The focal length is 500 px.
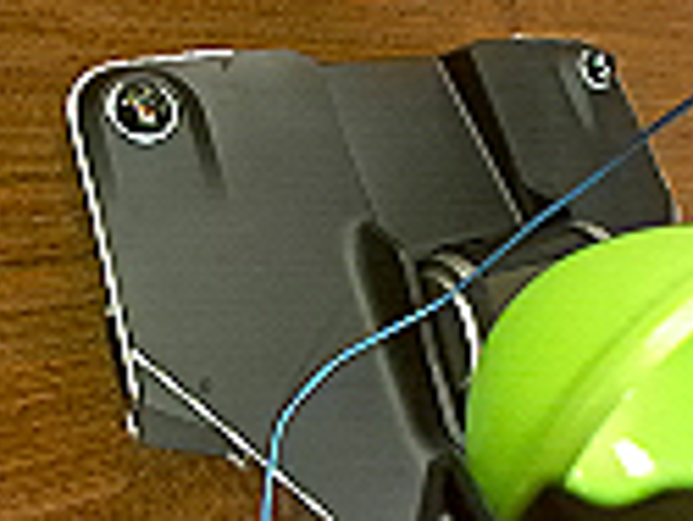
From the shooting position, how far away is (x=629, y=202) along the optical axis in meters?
0.600

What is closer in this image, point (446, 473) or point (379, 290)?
point (446, 473)

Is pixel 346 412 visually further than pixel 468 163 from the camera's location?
No

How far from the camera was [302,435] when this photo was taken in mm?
405

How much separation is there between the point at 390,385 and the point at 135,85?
1.076 ft

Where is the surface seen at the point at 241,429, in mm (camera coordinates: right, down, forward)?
(-80, 130, 395)

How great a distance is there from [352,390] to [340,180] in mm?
195

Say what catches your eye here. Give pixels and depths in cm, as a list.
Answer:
- lime-green bowl [673, 374]: 14.5 cm

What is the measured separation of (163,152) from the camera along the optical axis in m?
0.440

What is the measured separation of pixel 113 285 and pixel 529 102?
1.597ft

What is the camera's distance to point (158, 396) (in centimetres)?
39.9

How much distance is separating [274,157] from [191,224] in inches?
3.85

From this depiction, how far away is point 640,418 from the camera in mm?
150

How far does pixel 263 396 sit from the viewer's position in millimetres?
406

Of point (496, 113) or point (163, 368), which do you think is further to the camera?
point (496, 113)

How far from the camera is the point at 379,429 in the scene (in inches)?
16.56

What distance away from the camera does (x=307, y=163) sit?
18.79 inches

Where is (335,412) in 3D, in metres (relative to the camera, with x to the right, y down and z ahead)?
(-0.008, 0.125, 0.415)
